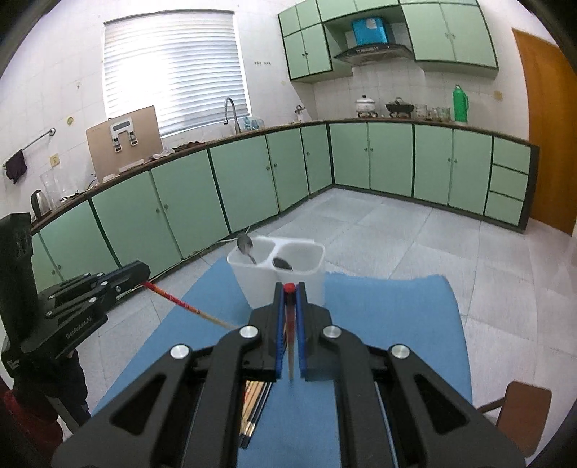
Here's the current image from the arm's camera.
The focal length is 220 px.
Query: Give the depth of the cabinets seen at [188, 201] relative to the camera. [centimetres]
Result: 140.9 cm.
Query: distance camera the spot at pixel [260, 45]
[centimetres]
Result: 186.0 cm.
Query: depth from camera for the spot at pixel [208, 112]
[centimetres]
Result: 181.1 cm.
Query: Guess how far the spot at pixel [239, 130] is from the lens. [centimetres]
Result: 192.7 cm.
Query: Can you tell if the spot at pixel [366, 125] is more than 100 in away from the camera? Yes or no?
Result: No.
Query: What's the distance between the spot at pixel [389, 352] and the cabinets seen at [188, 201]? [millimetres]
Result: 1557 mm.
